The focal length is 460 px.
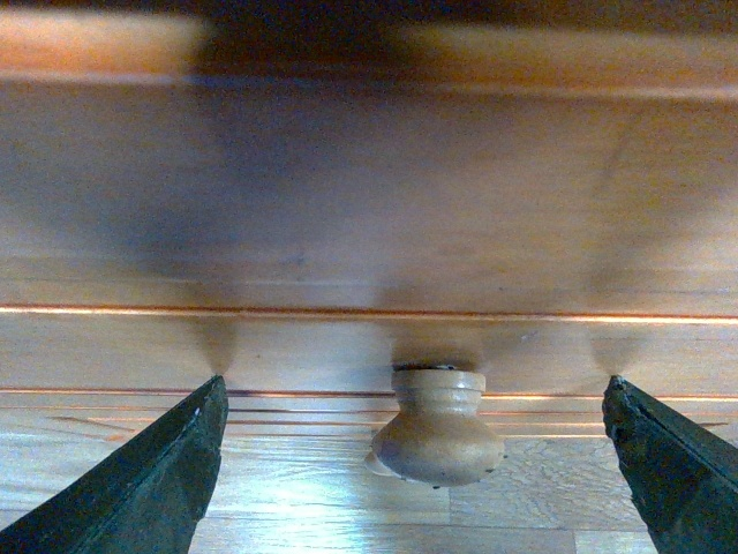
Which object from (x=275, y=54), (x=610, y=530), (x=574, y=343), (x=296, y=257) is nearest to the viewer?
(x=275, y=54)

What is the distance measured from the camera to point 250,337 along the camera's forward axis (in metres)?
0.083

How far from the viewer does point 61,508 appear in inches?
2.48

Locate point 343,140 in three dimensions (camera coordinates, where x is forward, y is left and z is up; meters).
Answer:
(0.042, 0.002, 0.013)

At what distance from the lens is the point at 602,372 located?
3.96 inches

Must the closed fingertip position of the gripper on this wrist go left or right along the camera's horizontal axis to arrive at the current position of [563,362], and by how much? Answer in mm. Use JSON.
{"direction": "right", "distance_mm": 32}

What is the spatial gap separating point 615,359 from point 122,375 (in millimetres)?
110

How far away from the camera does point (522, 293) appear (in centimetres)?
6.4

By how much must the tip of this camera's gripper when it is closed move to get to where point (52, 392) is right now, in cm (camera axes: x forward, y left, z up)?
(3.0, 9.8, -0.9)

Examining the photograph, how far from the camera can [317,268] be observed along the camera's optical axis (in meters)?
0.060

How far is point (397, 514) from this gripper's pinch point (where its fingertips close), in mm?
332

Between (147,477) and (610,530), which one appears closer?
(147,477)

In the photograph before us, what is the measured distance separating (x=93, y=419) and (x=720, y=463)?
0.673 ft

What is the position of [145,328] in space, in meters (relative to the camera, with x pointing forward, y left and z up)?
(0.080, 0.039, -0.008)

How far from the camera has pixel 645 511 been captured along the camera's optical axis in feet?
0.286

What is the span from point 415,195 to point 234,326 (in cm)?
4.4

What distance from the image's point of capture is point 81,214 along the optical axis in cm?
5.3

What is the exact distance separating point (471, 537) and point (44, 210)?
409 mm

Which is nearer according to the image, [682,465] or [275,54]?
[275,54]

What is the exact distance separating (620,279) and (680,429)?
37 millimetres

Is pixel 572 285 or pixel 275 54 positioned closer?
pixel 275 54

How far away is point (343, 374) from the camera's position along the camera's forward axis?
10.2 cm

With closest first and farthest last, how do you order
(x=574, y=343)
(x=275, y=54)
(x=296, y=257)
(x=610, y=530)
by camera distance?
(x=275, y=54), (x=296, y=257), (x=574, y=343), (x=610, y=530)

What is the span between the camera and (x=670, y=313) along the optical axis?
0.072m

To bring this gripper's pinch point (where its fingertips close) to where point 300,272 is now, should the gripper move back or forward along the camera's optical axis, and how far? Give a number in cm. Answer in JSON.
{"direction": "back", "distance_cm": 3.9}

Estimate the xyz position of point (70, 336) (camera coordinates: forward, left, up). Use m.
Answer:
(0.082, 0.054, -0.010)

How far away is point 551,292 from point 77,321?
7.5 centimetres
